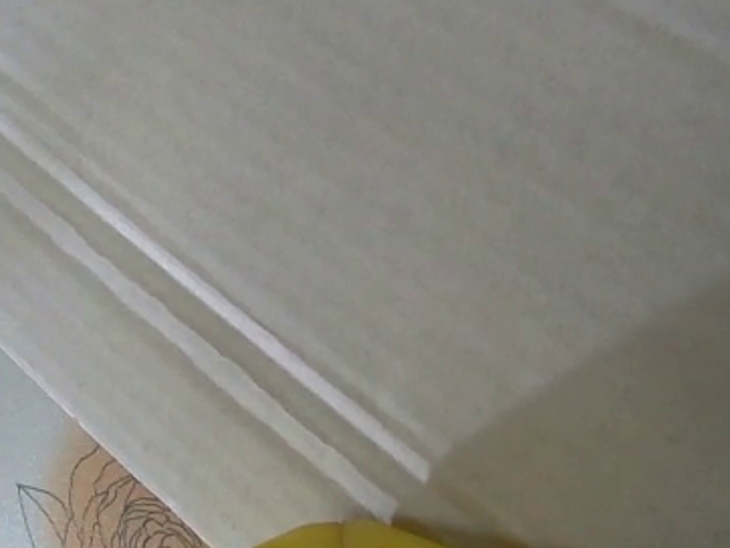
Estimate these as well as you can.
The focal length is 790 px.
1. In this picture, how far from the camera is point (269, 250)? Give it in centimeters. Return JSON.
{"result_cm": 9.7}
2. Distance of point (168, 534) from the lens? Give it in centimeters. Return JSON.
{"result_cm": 10.7}
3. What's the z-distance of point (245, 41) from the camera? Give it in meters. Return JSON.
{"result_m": 0.096}
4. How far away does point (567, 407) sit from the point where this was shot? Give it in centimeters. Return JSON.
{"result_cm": 8.4}
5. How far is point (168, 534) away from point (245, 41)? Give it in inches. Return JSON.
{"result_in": 2.6}
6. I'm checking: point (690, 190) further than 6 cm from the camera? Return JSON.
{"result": true}
